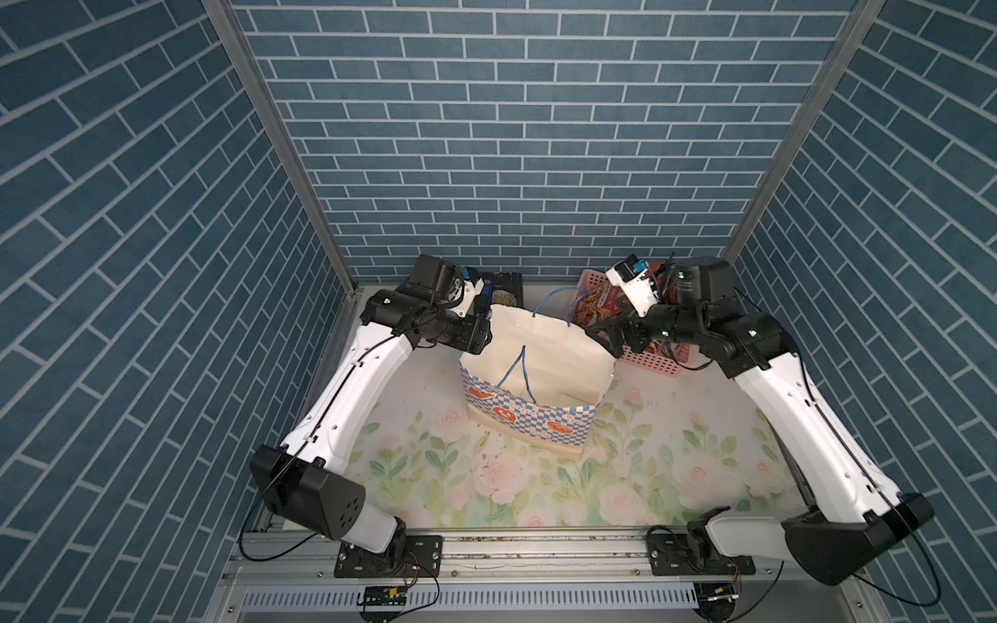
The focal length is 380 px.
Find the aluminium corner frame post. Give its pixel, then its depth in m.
(293, 152), 0.920 m
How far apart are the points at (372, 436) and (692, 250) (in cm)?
105.1
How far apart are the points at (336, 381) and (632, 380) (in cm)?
77.3
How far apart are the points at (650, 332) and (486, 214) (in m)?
0.642
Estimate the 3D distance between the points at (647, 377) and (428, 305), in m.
0.695
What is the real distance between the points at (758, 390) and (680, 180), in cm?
71.5
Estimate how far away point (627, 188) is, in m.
1.014
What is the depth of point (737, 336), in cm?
46.2
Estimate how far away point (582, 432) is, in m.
0.746
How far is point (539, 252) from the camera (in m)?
1.179
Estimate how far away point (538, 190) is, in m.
1.021
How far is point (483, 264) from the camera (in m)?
1.225
